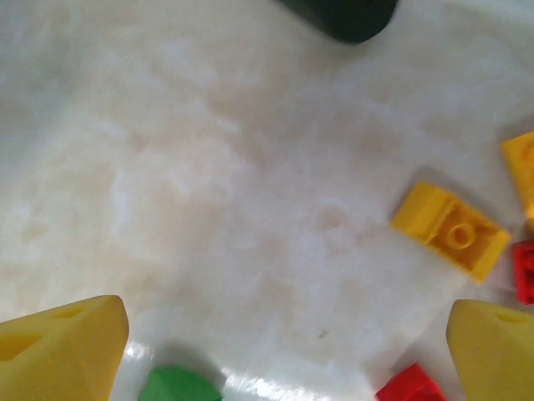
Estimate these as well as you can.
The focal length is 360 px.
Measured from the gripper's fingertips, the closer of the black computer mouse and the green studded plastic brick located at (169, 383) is the green studded plastic brick.
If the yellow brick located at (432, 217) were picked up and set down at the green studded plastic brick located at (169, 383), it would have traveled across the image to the left.
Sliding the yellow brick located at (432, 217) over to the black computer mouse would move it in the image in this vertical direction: up.
